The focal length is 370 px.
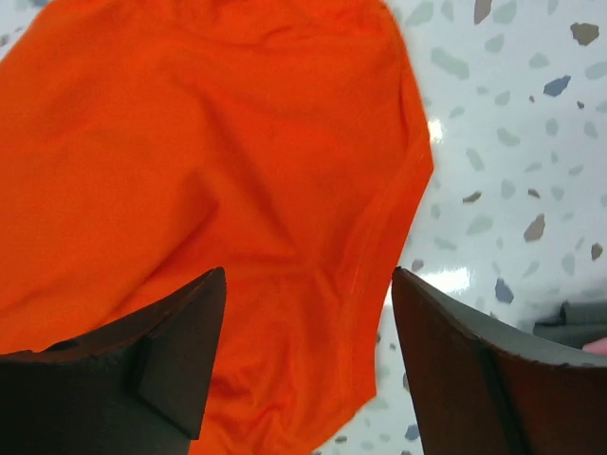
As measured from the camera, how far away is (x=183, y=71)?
10.85 inches

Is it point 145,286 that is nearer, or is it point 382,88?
point 382,88

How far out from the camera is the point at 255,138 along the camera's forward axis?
279 mm

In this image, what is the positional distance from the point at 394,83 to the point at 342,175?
0.246ft

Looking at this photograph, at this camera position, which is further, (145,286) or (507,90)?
(145,286)

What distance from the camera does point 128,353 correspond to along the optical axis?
0.071 meters

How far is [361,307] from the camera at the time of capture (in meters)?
0.294

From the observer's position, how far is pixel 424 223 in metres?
0.284

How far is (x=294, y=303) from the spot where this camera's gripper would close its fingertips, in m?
0.152

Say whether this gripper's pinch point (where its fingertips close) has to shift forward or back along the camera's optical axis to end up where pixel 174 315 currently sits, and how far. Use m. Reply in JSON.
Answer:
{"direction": "back", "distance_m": 0.055}

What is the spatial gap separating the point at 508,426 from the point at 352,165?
0.755ft

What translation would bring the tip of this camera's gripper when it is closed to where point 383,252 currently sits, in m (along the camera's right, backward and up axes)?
(0.057, -0.137, 0.003)

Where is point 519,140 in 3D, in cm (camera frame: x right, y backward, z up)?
(15.3, -27.1, 6.8)

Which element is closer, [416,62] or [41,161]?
[416,62]

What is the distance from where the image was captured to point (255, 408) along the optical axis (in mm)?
311

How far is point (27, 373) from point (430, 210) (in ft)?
0.884

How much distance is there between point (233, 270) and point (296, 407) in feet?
0.410

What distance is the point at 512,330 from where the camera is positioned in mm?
86

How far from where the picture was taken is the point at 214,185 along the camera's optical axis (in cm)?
28.6

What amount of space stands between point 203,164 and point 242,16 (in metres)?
0.110

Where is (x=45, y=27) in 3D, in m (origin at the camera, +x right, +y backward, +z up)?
(-0.197, -0.273, 0.152)

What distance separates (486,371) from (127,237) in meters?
0.290

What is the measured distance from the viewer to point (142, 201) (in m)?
0.291

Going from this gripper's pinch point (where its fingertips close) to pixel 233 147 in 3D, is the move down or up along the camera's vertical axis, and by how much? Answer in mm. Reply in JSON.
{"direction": "up", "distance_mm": 83}

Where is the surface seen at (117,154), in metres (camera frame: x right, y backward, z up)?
(-0.150, -0.286, 0.061)
